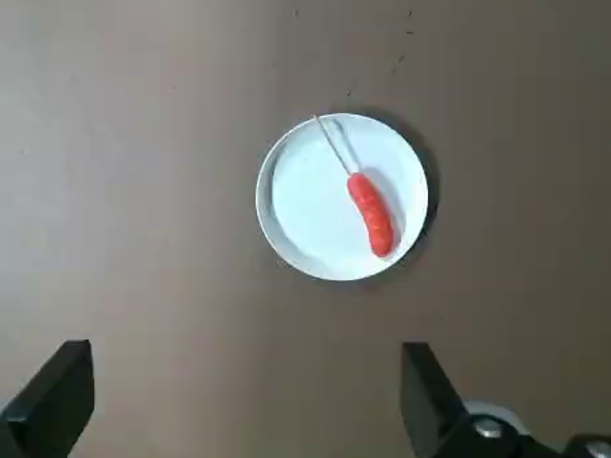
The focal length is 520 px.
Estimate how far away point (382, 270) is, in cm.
58.3
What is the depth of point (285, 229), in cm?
58.3
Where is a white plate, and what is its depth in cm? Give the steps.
Location: (311, 222)
Edges: (256, 196), (427, 196)
Size in the image = 427 - 256 = 171 px
True size ≈ 18.3 cm
Distance from the camera = focal length × true size / size in the image = 520 × 18.3 / 171 = 55.6 cm
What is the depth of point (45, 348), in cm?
63.6
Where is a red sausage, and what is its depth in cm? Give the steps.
Location: (368, 201)
Edges: (357, 173), (388, 252)
Size in the image = √((388 - 357)² + (252 - 173)²) = 85 px
True size ≈ 9.2 cm
Distance from the camera = focal length × true size / size in the image = 520 × 9.2 / 85 = 56.3 cm
